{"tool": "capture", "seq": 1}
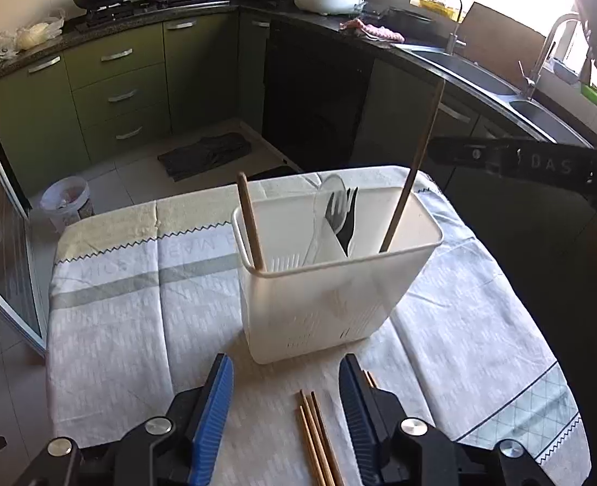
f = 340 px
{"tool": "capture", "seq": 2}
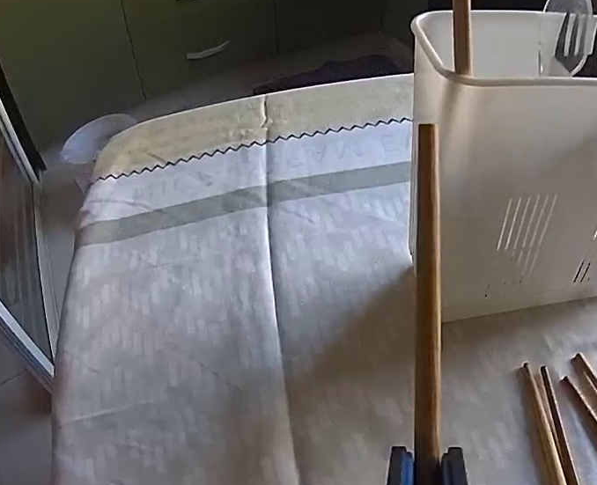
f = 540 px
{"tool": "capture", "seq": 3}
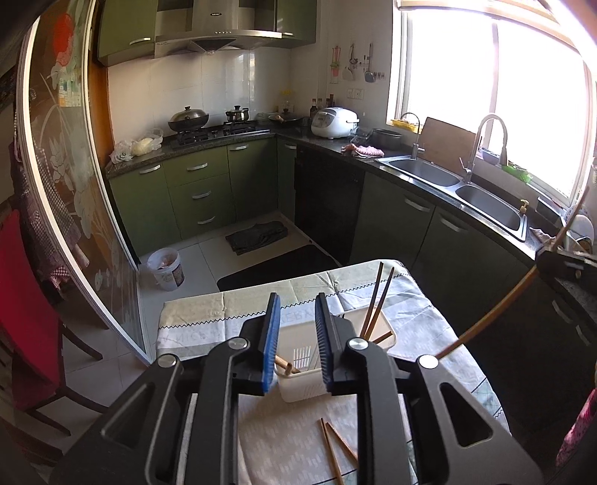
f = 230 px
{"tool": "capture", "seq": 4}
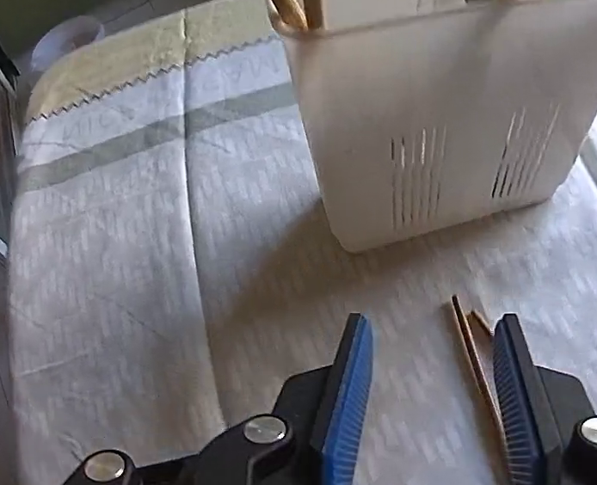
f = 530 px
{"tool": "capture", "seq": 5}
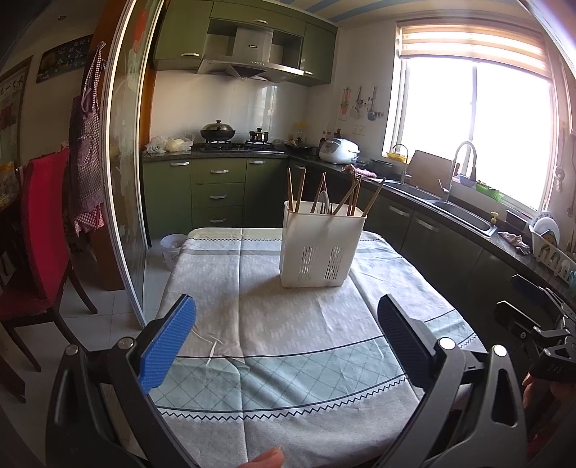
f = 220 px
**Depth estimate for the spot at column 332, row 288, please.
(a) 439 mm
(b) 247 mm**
a

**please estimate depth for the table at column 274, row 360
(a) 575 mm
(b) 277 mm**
b

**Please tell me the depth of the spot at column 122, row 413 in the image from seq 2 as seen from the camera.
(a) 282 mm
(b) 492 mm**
a

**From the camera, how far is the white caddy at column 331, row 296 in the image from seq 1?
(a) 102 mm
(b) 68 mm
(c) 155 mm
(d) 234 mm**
d

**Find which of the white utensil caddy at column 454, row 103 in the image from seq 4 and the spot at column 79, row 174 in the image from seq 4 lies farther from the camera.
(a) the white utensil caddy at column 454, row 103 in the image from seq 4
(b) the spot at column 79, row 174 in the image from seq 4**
b

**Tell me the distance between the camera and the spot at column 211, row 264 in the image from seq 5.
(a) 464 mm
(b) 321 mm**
a

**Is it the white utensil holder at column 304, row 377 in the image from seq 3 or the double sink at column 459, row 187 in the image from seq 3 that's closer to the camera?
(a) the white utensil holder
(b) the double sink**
a

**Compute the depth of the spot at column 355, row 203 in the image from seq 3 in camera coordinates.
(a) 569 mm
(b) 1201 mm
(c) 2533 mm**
b

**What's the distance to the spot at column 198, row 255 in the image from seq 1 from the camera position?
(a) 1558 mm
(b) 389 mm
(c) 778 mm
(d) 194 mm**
b

